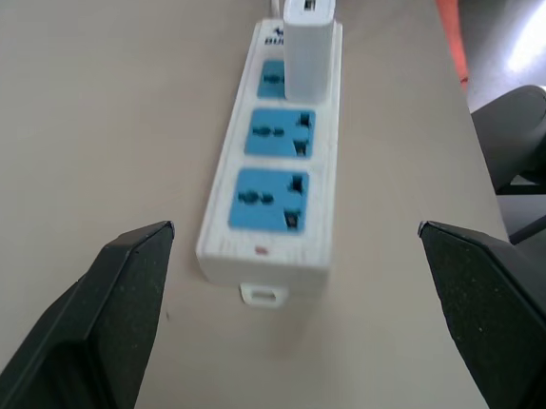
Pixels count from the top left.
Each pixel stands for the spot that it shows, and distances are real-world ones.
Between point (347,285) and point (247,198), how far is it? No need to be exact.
About 64 mm.
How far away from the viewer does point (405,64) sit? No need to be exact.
About 266 mm.
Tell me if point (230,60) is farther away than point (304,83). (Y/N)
Y.
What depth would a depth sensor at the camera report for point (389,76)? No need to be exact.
About 260 mm.
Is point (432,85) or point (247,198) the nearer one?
Point (247,198).
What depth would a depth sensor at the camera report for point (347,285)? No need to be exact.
About 182 mm.
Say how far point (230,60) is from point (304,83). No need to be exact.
About 103 mm.
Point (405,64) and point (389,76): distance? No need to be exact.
About 18 mm.
